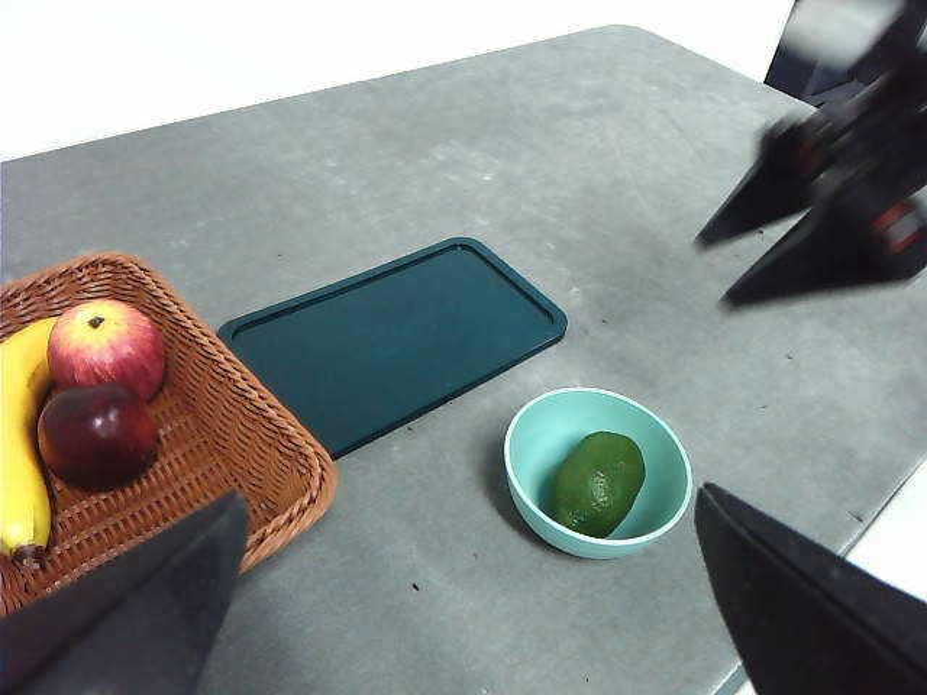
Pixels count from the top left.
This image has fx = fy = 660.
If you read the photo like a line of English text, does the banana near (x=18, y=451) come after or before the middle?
before

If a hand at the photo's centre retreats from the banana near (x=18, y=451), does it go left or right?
right

